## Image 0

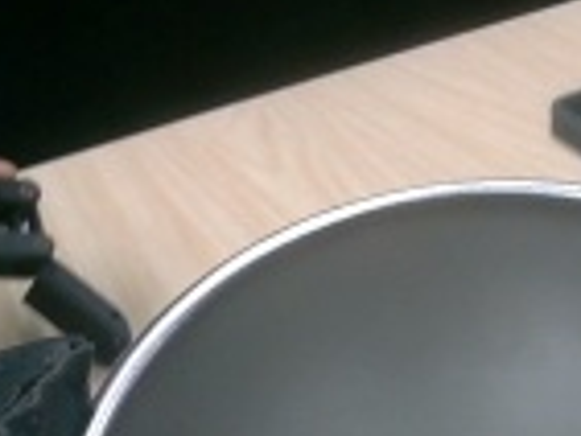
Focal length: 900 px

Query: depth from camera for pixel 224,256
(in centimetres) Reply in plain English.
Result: Somewhere near 38.9 cm.
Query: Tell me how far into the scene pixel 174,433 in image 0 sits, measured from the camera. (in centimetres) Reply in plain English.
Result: It's roughly 8.6 cm from the lens.
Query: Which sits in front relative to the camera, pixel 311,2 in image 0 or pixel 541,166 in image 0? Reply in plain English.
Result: pixel 541,166 in image 0
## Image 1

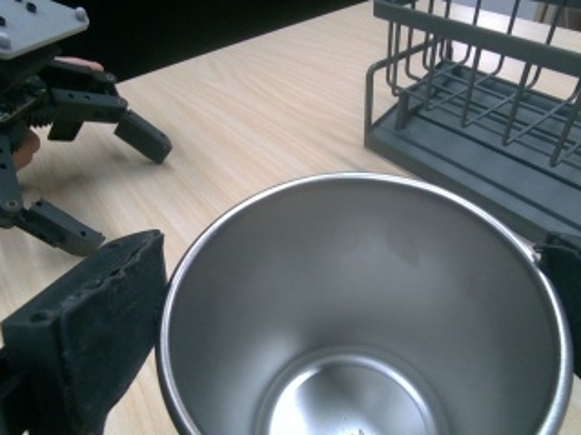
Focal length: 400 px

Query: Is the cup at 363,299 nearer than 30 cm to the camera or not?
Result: yes
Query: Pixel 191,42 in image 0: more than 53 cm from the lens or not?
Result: yes
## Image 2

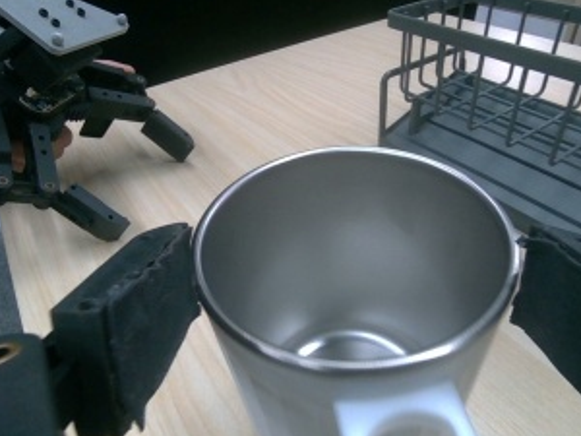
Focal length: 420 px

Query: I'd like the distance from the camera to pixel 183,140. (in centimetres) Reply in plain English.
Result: The camera is 32.7 cm from pixel 183,140.
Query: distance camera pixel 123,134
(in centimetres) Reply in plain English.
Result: The camera is 39.0 cm from pixel 123,134.
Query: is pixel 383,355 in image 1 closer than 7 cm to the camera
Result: no
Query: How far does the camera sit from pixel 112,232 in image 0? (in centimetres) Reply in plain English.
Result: Roughly 41.9 cm.
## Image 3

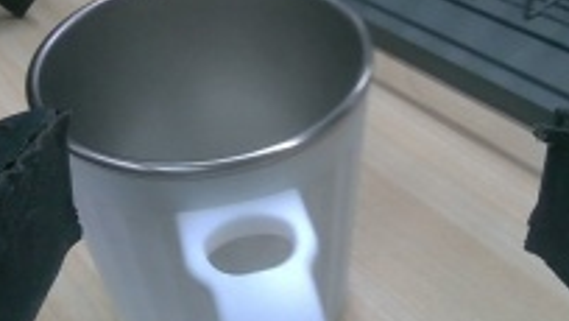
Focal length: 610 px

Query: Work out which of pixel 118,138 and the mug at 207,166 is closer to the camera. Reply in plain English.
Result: I'd say the mug at 207,166.
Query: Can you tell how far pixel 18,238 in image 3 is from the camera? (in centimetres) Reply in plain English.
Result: It's 7.7 cm away.
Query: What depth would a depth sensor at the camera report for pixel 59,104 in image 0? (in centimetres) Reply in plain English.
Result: I'd say 96.9 cm.
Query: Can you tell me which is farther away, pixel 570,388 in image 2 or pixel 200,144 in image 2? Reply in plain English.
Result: Pixel 200,144 in image 2 is further.
